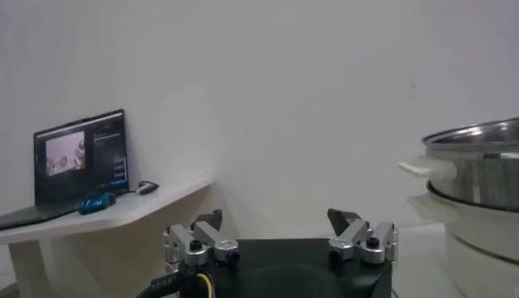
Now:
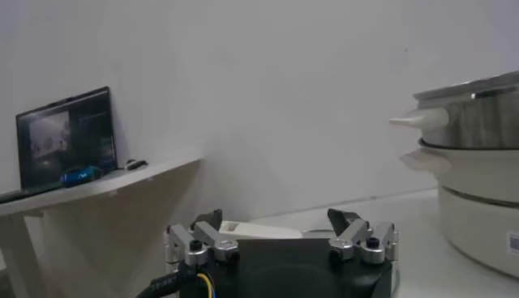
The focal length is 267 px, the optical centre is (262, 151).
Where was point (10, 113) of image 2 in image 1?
[29, 131]
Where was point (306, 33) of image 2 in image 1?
[316, 65]
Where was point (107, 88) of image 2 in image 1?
[122, 110]
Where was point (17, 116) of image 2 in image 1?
[35, 134]
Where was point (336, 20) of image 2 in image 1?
[346, 53]
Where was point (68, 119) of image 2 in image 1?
[83, 139]
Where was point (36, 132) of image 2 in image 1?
[52, 150]
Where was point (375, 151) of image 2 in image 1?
[383, 181]
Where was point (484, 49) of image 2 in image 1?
[493, 86]
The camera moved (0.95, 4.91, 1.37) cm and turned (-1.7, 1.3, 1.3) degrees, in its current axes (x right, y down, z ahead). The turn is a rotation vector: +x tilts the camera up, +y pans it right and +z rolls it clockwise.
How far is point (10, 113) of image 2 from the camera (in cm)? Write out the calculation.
In image 1: (29, 131)
Lens distortion: small
With the camera's turn undone = (29, 131) rotated by (1.7, -1.3, -1.3) degrees = (17, 128)
Shift in y = 128 - 113 = 15 px
Pixels from centre = 128 - 151 = -23 px
Depth = (focal length × move down - pixels from centre × move ahead) / shift = (267 × 4.91 - (-23) × 1.37) / 15 = (1310.97 - (-31.51)) / 15 = 1342.48 / 15 = 89.5 cm
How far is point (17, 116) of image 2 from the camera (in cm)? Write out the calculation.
In image 1: (35, 134)
Lens distortion: small
With the camera's turn undone = (35, 134) rotated by (1.7, -1.3, -1.3) degrees = (23, 131)
Shift in y = 131 - 116 = 15 px
Pixels from centre = 131 - 151 = -20 px
Depth = (focal length × move down - pixels from centre × move ahead) / shift = (267 × 4.91 - (-20) × 1.37) / 15 = (1310.97 - (-27.4)) / 15 = 1338.37 / 15 = 89.2 cm
